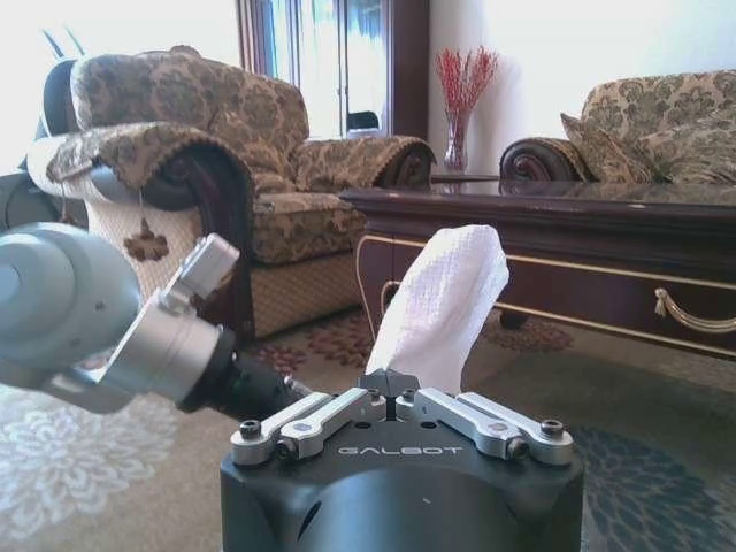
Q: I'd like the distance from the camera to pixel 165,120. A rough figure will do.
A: ~65 in.
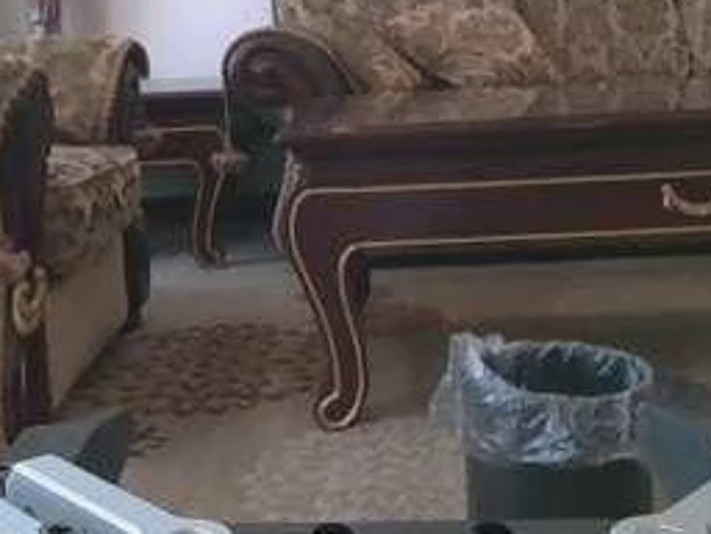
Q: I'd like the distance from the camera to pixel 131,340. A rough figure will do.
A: ~97 in.
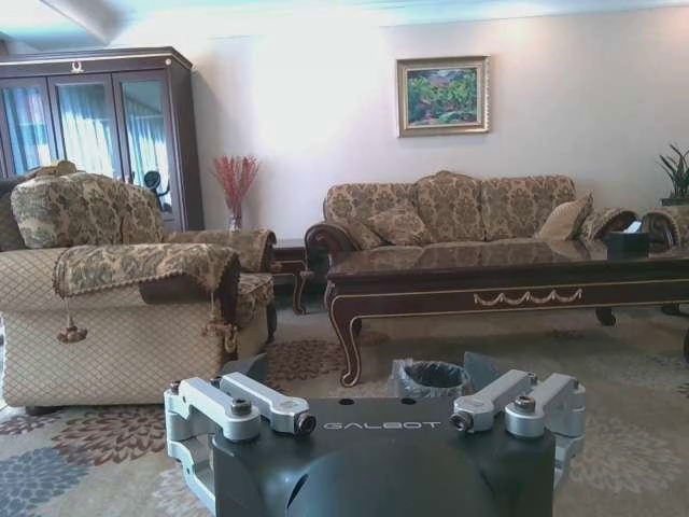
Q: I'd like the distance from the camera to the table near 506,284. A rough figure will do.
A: ~71 in.
